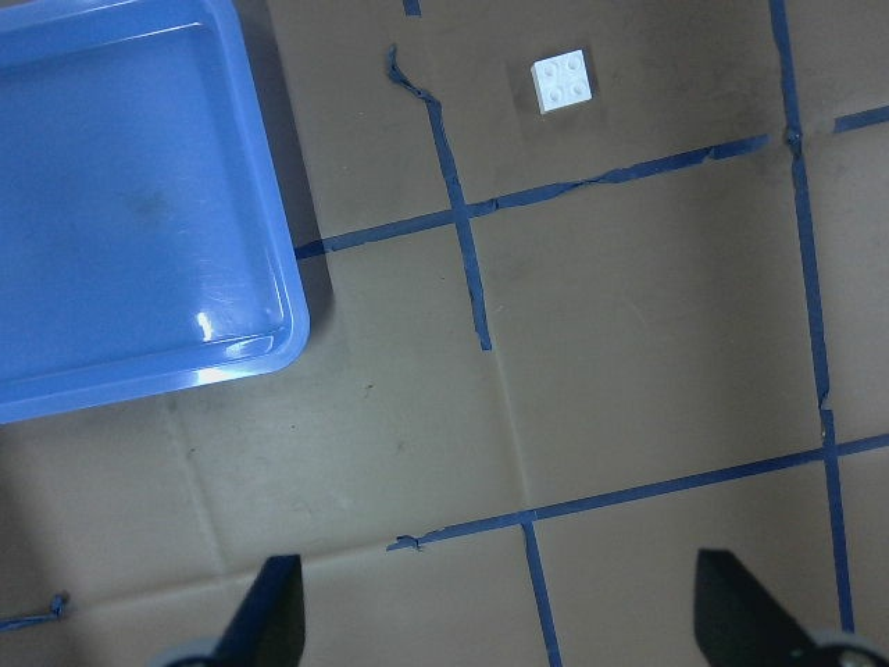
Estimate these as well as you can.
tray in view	yes
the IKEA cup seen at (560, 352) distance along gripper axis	not in frame
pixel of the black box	no black box in view
